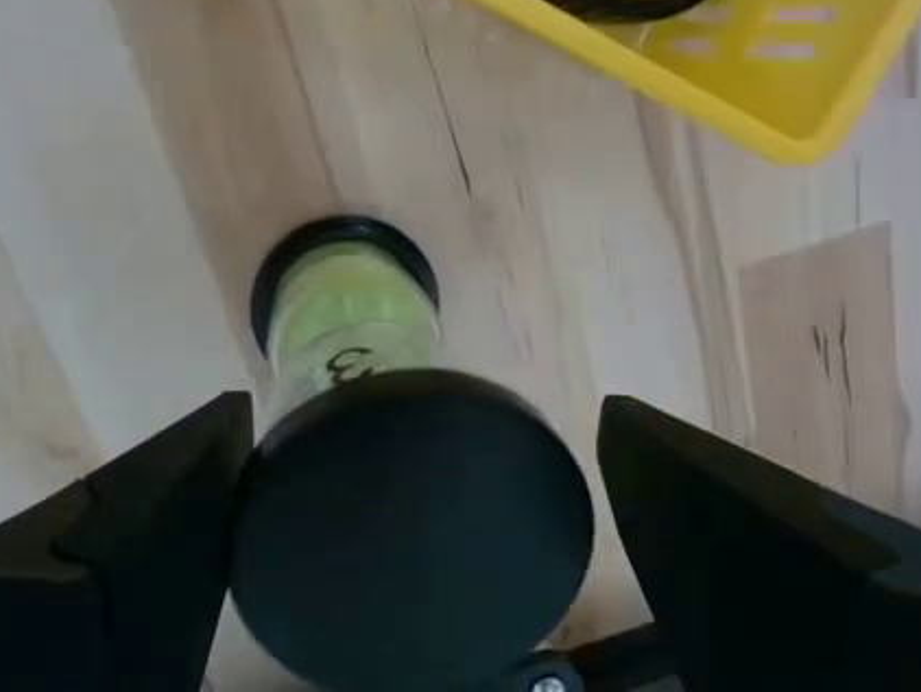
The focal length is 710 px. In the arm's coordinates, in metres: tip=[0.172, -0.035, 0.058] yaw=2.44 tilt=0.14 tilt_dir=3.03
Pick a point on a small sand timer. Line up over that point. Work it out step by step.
Small sand timer: at (343, 311)
Going straight down, the gripper lands at: (430, 424)
Gap right in the picture ≈ -0.010 m
Gap up in the picture ≈ 0.007 m
Picture right, in the arm's axes = (cos(yaw), sin(yaw)) = (cos(2.44), sin(2.44)) = (-0.764, 0.645)
Picture up, in the arm's axes = (-sin(yaw), cos(yaw)) = (-0.645, -0.764)
Move = gap right · picture right + gap up · picture up = -0.010 · (-0.764, 0.645) + 0.007 · (-0.645, -0.764) = (0.003, -0.012) m
New position = tip + move = (0.172, -0.035) + (0.003, -0.012) = (0.175, -0.047) m
Length of the move = √(0.003² + (-0.012)²) = 0.012 m
Lined up to begin with (within 0.02 m)? 0.012 < 0.02, so yes
